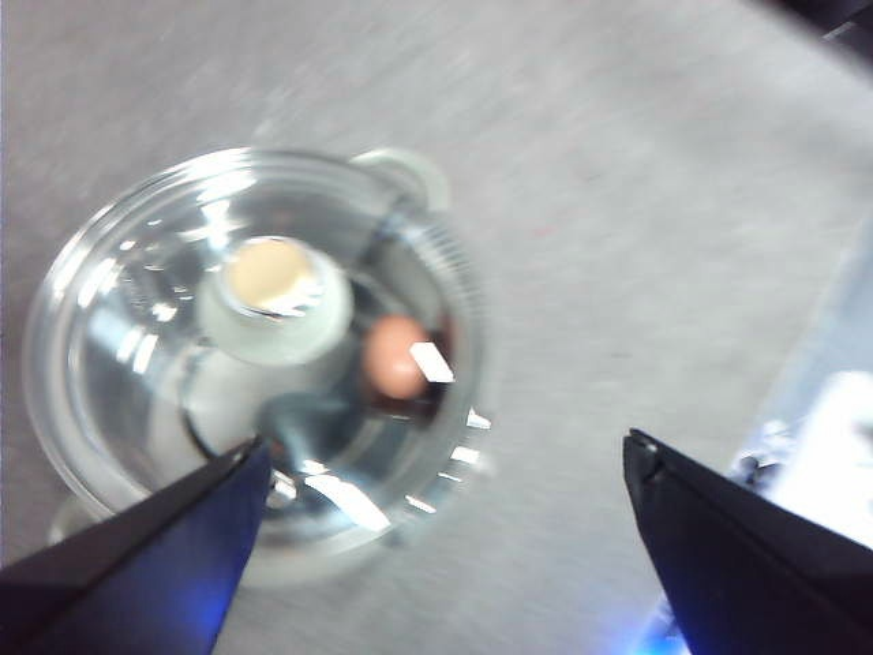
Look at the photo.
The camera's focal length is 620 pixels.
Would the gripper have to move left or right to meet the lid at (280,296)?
Left.

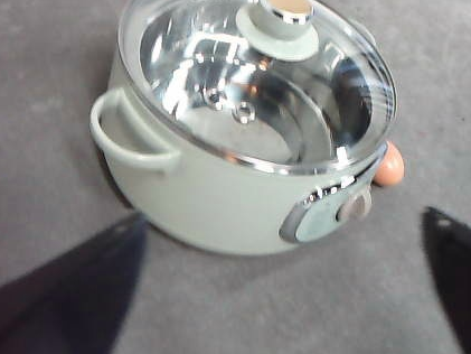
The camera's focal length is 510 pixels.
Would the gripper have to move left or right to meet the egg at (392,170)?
Right.

